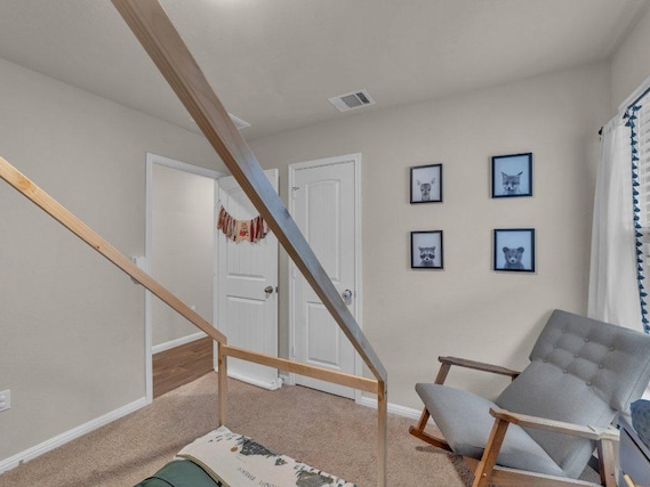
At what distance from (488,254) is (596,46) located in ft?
4.48

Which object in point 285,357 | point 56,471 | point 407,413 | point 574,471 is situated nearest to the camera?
point 574,471

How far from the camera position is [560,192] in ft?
7.03

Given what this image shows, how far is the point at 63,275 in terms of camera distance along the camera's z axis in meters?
2.16

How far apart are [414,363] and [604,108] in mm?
2159

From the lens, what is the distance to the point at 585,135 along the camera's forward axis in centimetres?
209

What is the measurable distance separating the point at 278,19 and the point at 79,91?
172 cm

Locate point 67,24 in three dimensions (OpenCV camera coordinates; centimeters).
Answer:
(-134, -114, 160)

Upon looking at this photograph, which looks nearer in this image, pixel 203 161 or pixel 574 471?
pixel 574 471

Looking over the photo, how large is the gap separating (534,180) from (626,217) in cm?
58

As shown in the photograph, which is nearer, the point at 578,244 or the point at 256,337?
the point at 578,244

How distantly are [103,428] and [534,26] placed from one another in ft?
12.5

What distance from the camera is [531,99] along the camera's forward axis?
7.26 ft

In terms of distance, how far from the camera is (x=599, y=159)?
197cm

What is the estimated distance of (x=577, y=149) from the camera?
6.90ft

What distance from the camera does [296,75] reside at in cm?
213

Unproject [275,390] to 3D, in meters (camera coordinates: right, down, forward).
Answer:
(-0.47, 1.40, 2.98)

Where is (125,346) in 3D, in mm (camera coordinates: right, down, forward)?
(-1653, 849, 2543)

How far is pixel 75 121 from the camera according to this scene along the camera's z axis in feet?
7.38

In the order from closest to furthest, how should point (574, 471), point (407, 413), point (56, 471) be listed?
point (574, 471) < point (56, 471) < point (407, 413)

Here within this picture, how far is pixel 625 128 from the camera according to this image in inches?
69.0

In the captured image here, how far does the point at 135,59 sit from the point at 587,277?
3.18 m

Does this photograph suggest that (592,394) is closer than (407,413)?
Yes
